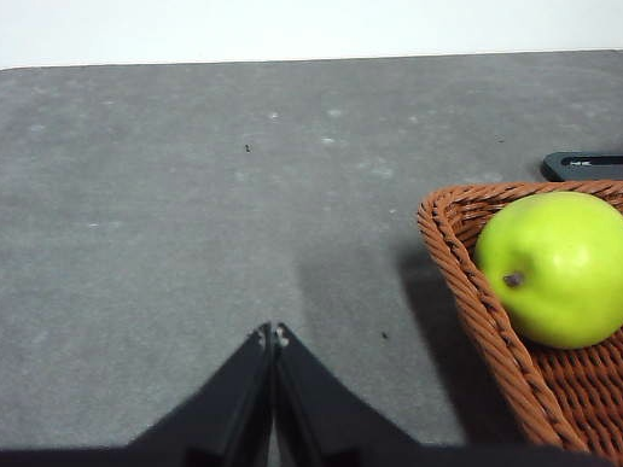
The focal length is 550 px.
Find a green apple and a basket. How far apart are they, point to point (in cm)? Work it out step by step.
Green apple: at (560, 268), depth ≈ 22.9 cm
Basket: at (481, 302), depth ≈ 22.2 cm
Difference across the image ≈ 3.8 cm
Depth difference = 22.9 - 22.2 = 0.7 cm
Straight-line distance = √(difference across the image² + depth difference²) = √(3.8² + 0.7²) = 3.9 cm
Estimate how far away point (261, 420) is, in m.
0.109
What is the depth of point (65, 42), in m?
0.712
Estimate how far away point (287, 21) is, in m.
0.721
